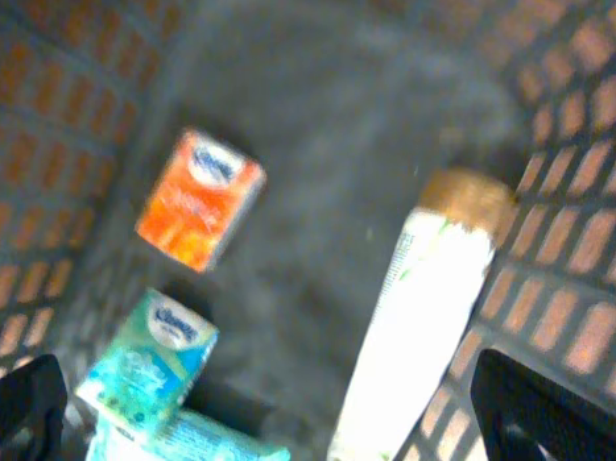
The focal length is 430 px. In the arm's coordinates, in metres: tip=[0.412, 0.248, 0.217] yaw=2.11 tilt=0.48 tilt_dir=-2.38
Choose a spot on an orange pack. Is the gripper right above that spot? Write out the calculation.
Orange pack: pixel (210, 183)
Going straight down, the gripper lands at: (303, 280)
Gap right in the picture ≈ -0.055 m
Gap up in the picture ≈ 0.061 m
Picture right, in the arm's axes = (cos(yaw), sin(yaw)) = (cos(2.11), sin(2.11)) = (-0.513, 0.858)
Picture up, in the arm's axes = (-sin(yaw), cos(yaw)) = (-0.858, -0.513)
Move = gap right · picture right + gap up · picture up = -0.055 · (-0.513, 0.858) + 0.061 · (-0.858, -0.513) = (-0.024, -0.078) m
Target = tip + move = (0.412, 0.248) + (-0.024, -0.078) = (0.388, 0.170) m
Distance to move = √((-0.024)² + (-0.078)²) = 0.082 m
Lined up (within 0.02 m)? 0.082 ≥ 0.02, so no
